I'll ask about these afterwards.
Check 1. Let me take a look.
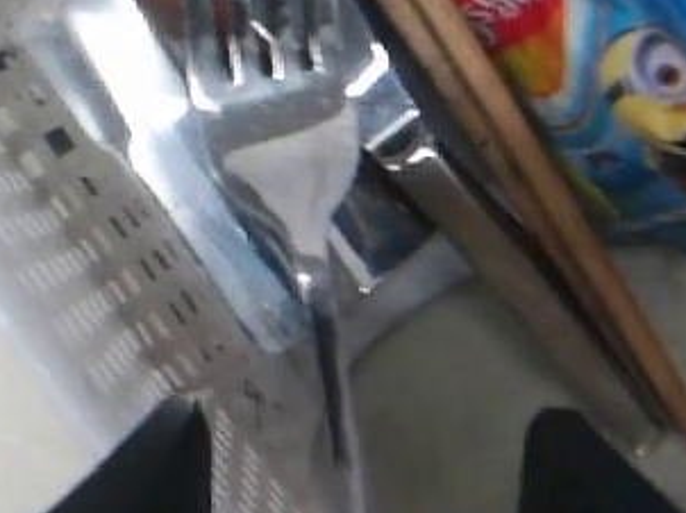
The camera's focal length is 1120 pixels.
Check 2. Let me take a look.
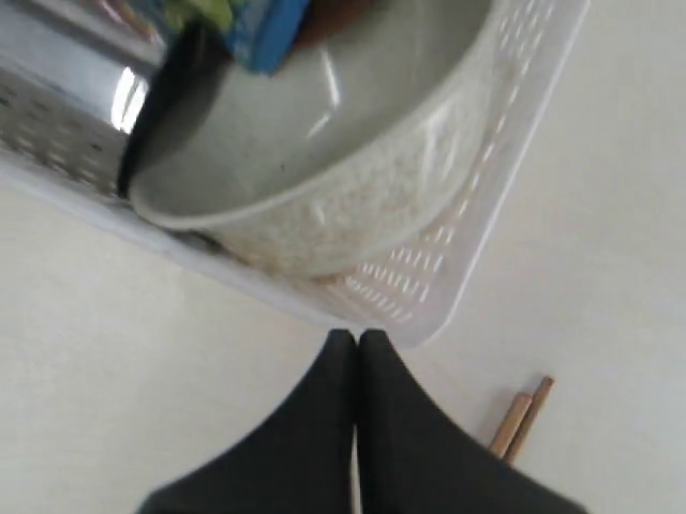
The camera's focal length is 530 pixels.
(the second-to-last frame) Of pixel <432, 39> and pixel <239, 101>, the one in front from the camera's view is pixel <239, 101>.
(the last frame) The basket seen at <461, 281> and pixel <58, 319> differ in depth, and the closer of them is pixel <58, 319>.
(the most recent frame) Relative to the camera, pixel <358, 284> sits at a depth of 23.4 centimetres.
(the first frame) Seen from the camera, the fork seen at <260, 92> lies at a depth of 17.3 centimetres.
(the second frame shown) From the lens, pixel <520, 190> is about 25.3 centimetres away.
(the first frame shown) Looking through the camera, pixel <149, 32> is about 19.8 centimetres away.
